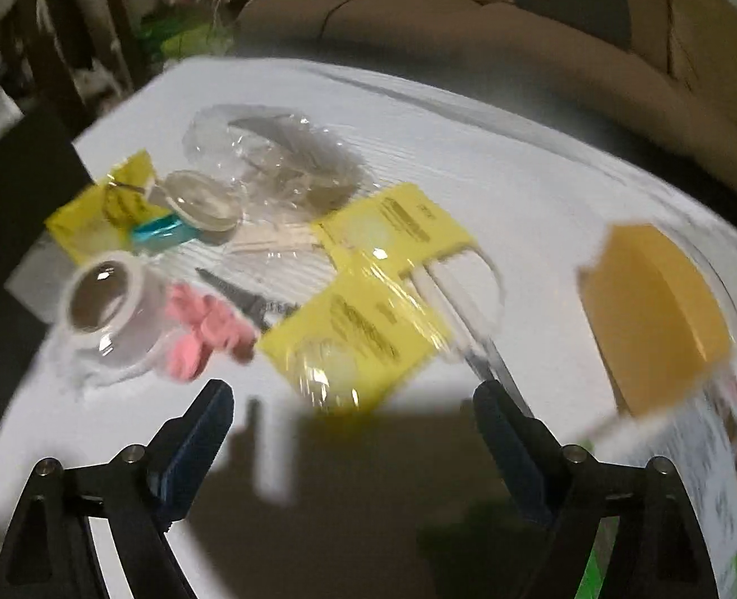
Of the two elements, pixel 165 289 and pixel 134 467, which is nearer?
pixel 134 467

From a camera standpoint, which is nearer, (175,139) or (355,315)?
(355,315)

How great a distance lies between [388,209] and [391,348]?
8.6cm

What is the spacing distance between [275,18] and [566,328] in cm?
95.3

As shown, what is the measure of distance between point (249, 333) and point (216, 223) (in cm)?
7.1

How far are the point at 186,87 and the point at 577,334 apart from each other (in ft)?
1.49

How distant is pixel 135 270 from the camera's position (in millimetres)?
150

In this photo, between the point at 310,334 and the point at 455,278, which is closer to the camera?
the point at 310,334

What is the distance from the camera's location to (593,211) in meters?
0.21

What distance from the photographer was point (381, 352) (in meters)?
0.15

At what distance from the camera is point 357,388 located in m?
0.15

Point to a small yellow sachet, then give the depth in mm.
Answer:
(104,210), 152 mm

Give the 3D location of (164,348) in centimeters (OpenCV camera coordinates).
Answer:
(-10.6, 2.7, 15.8)

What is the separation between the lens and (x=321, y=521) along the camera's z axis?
0.12m

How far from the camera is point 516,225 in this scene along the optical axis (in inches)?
7.95

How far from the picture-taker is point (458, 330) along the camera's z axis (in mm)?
166

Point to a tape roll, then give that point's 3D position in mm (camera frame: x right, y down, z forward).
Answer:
(106,306), at (-143, 5, 150)

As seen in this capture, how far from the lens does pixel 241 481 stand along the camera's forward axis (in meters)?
0.13

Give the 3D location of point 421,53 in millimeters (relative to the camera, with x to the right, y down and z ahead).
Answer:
(127, -550, 628)
